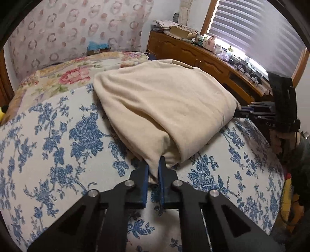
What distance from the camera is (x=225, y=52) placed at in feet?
3.50

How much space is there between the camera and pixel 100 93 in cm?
15.6

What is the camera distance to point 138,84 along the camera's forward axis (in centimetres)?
16.1

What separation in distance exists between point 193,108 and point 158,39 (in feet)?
6.45

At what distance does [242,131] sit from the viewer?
0.720ft

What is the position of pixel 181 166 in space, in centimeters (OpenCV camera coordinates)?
(3.4, 4.7, 14.1)

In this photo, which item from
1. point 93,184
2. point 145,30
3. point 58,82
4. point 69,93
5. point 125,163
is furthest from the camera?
point 145,30

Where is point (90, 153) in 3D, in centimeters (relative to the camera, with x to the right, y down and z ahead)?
(-7.5, 2.9, 12.5)

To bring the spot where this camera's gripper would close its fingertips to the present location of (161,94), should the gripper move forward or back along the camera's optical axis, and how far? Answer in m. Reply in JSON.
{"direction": "forward", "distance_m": 0.025}

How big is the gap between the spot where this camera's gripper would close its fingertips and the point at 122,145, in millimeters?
41

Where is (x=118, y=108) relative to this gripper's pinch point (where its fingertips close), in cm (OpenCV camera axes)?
(-4.4, -6.0, 1.3)

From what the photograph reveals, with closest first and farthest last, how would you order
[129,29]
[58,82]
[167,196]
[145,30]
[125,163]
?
[167,196], [125,163], [58,82], [129,29], [145,30]

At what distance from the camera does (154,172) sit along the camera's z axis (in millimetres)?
108

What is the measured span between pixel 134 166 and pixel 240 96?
1222mm

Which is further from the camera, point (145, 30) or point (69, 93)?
point (145, 30)

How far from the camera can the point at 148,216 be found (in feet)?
0.31

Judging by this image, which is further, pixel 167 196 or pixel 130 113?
pixel 130 113

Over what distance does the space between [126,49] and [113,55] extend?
32.89 inches

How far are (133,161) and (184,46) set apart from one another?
5.222ft

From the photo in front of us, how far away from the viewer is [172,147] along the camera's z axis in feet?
0.41

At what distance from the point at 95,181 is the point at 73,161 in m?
0.04

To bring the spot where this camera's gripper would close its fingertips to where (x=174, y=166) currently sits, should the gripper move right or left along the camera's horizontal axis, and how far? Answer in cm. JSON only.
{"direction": "right", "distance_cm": 2.5}

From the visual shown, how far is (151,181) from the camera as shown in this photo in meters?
0.11

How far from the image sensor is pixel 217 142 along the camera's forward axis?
180 mm

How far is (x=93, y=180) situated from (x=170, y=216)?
0.292 feet

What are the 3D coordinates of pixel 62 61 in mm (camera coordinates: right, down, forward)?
(-1335, -986, 1139)

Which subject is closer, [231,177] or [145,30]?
[231,177]
